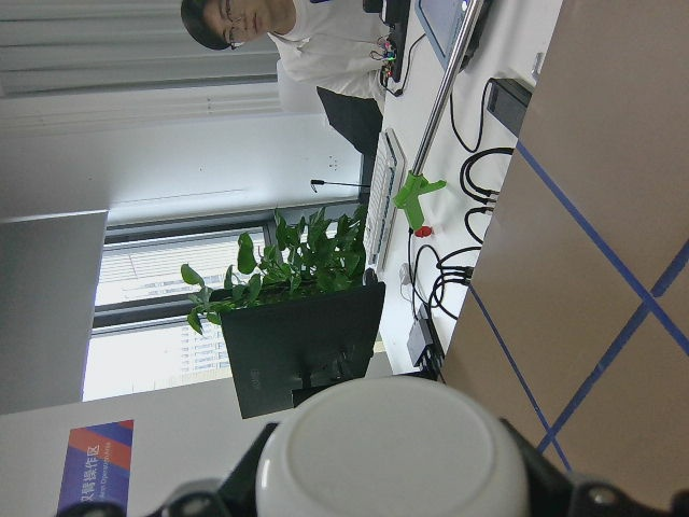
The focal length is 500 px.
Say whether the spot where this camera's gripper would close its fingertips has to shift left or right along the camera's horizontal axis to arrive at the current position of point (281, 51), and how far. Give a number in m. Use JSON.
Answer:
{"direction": "left", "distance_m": 0.210}

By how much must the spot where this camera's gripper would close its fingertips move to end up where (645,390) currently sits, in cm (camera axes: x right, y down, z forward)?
(24.3, 5.5, 26.5)

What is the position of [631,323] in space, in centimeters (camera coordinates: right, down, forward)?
(24.6, 5.6, 43.2)

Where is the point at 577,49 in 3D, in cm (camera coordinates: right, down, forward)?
(20.8, -18.9, 45.0)

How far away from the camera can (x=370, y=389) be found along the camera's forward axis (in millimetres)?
130

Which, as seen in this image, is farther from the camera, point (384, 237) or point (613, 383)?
point (384, 237)

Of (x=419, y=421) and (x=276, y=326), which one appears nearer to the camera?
(x=419, y=421)

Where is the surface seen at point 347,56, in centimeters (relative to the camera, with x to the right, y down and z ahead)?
(0.1, -59.8, 148.3)

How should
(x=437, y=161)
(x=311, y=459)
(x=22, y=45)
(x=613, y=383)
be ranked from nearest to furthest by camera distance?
1. (x=311, y=459)
2. (x=613, y=383)
3. (x=437, y=161)
4. (x=22, y=45)

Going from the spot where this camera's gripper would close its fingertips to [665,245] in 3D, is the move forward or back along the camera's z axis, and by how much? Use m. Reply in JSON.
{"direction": "forward", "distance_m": 0.226}

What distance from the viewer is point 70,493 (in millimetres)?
2186

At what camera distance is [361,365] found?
1152 millimetres

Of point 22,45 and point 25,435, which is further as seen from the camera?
point 22,45

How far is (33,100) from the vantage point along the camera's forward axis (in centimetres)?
311.3

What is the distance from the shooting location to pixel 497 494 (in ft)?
0.337

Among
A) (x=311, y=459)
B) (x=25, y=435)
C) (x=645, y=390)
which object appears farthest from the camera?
(x=25, y=435)

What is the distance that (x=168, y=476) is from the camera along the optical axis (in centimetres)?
225.7

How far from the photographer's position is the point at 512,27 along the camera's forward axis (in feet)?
2.222

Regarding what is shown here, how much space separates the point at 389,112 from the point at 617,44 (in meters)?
0.853

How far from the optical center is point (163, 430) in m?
2.412

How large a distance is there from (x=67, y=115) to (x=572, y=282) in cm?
351.6

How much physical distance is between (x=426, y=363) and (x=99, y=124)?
9.984 ft

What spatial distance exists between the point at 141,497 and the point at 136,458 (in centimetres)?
18.7

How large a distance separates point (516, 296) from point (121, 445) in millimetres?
2311

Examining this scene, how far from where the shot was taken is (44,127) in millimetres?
3234

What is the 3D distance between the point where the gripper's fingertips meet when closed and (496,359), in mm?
564

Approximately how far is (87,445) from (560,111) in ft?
8.392
